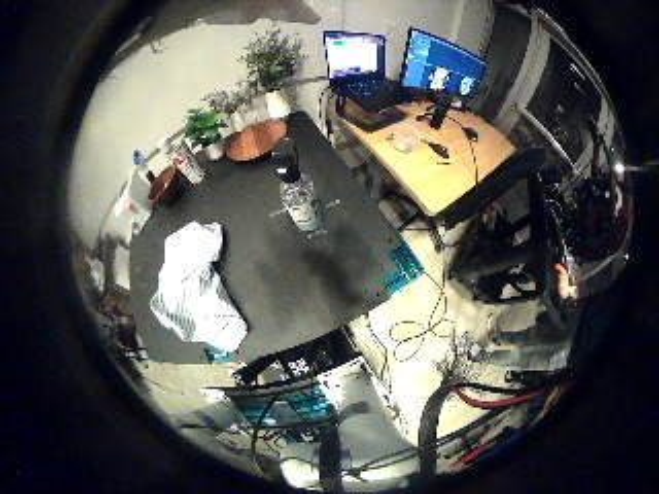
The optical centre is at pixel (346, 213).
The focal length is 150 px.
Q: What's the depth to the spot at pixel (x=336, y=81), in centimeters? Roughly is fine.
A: Roughly 55cm from the viewpoint.
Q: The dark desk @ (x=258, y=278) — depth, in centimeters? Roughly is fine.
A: About 31cm.
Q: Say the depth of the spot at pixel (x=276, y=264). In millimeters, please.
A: Close to 334mm.
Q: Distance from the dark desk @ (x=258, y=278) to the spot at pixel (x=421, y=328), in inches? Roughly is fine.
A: The distance is about 45in.
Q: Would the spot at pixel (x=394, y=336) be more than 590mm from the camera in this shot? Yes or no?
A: Yes.
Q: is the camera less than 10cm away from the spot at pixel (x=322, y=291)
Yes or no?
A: No.
